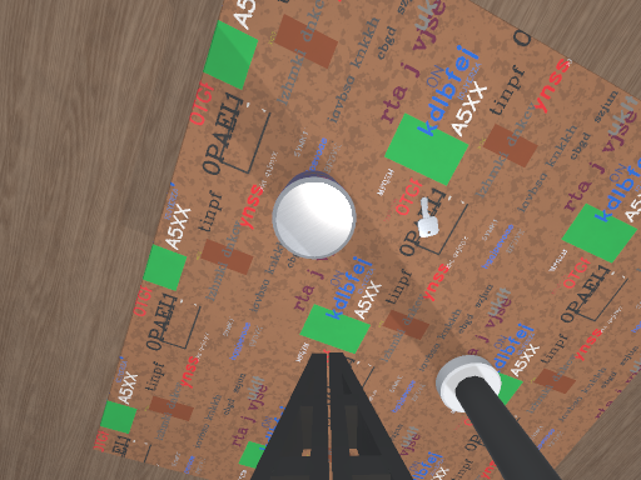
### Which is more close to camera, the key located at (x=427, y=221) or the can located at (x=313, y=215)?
can

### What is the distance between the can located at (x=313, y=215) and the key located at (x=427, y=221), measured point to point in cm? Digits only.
18.3

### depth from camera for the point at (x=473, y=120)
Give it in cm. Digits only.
33.7

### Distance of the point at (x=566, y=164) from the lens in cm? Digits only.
35.5

